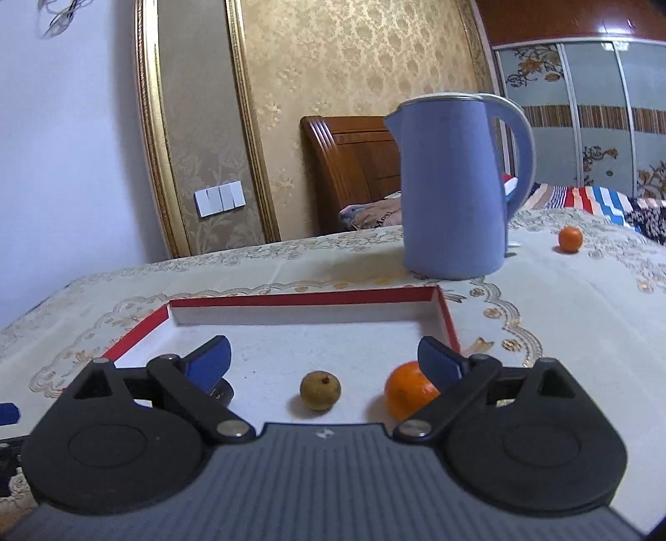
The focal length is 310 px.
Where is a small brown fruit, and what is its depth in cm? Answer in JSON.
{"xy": [321, 390], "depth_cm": 19.9}
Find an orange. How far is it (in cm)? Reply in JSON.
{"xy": [408, 389], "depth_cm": 17.5}
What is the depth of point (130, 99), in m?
0.819
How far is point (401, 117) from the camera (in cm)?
36.2
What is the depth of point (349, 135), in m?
1.295
